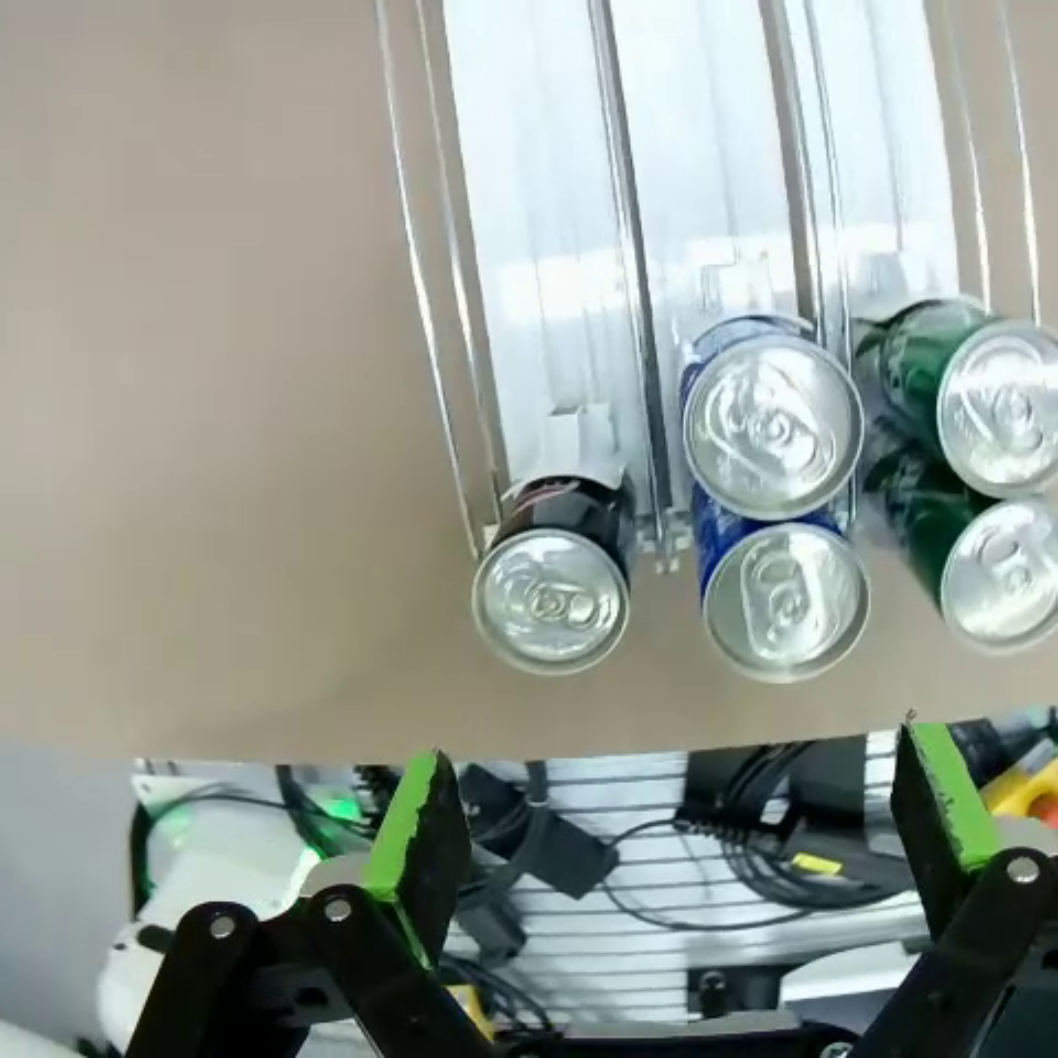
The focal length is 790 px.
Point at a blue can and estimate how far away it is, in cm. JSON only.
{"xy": [785, 605], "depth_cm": 24.2}
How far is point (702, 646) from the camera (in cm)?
40.8
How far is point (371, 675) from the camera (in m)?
0.422
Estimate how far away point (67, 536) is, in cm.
39.7
